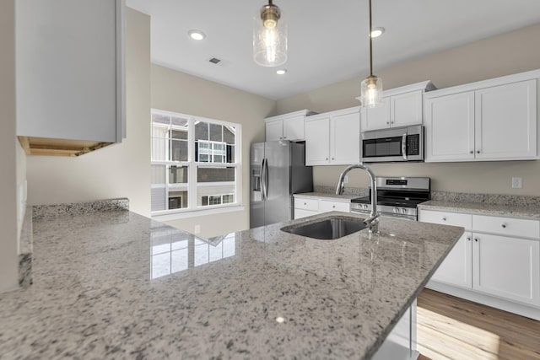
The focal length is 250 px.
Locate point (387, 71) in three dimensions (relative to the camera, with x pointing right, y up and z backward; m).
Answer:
(1.62, 1.50, -3.48)

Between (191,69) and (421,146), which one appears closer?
(421,146)

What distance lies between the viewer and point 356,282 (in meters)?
0.73

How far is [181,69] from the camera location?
3.52 m

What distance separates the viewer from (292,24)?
250 centimetres

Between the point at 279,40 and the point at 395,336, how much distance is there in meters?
1.40

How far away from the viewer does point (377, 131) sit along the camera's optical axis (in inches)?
127

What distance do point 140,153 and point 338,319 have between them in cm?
225

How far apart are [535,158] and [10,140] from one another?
3.49 meters

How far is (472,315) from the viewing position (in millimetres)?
2244

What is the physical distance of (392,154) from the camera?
3.08 metres

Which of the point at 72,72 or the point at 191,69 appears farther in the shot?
the point at 191,69

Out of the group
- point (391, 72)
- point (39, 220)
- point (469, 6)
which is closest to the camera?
point (39, 220)

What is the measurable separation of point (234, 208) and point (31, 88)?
11.5 ft

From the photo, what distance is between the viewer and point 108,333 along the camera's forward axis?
491mm

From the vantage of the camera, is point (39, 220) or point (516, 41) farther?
point (516, 41)

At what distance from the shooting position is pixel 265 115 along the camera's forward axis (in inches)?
188

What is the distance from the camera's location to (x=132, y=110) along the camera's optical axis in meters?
2.23

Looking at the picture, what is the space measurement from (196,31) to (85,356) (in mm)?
2837

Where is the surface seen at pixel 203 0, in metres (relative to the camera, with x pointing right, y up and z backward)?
(-0.56, 1.51, -2.12)

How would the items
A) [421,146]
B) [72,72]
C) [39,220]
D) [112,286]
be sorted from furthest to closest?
[421,146], [39,220], [72,72], [112,286]

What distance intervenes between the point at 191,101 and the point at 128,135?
5.61 ft

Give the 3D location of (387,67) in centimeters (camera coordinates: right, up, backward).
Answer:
(160, 154, -343)
